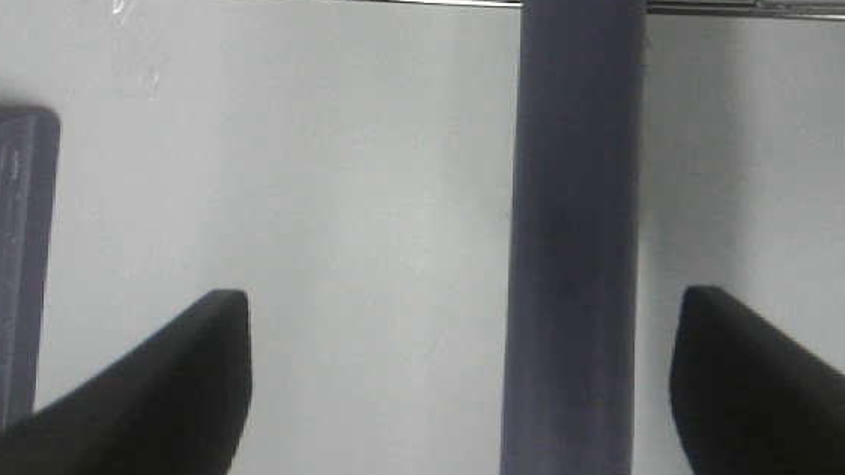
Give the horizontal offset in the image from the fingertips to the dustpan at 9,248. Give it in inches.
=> 7.4 in to the left
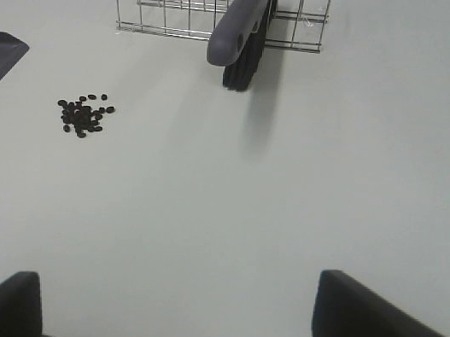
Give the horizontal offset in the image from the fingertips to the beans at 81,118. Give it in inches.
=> 4.2 in to the left
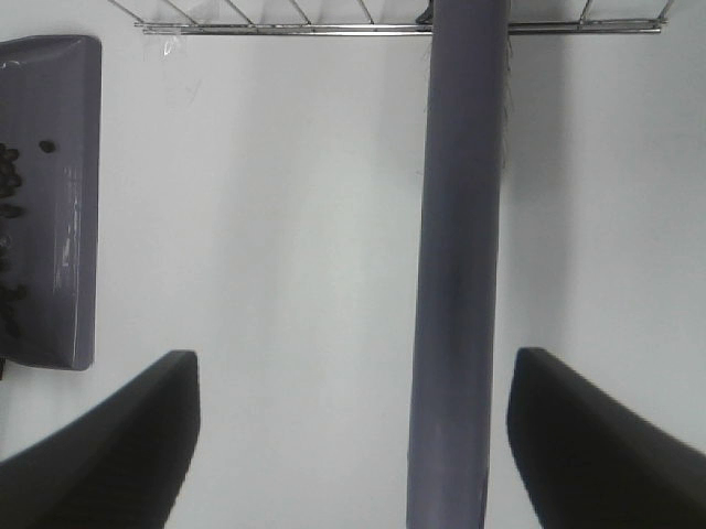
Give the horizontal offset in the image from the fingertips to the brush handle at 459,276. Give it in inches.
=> 1.5 in to the right
